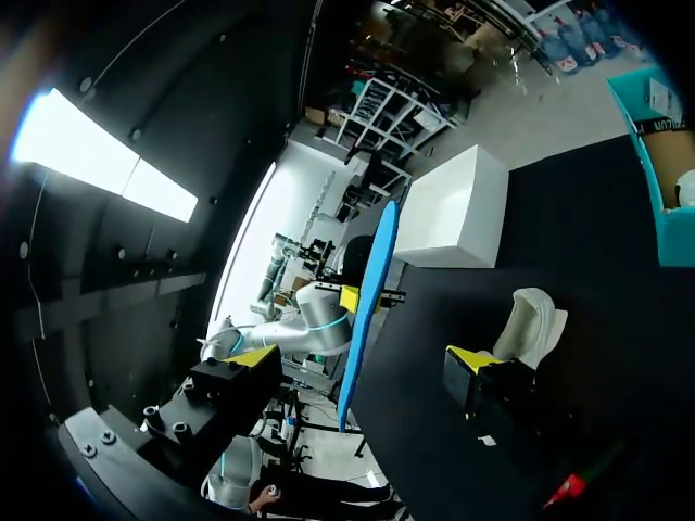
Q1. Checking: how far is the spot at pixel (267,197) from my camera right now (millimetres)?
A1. 4469 millimetres from the camera.

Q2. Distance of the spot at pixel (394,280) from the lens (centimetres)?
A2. That's 99.2 centimetres.

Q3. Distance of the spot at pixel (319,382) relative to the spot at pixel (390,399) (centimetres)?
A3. Just about 160.7 centimetres.

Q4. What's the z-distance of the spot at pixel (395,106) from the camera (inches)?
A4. 137.8 inches, roughly.

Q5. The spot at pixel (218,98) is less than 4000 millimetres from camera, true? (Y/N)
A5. Y.

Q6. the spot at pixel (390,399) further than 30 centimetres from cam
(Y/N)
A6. Y.

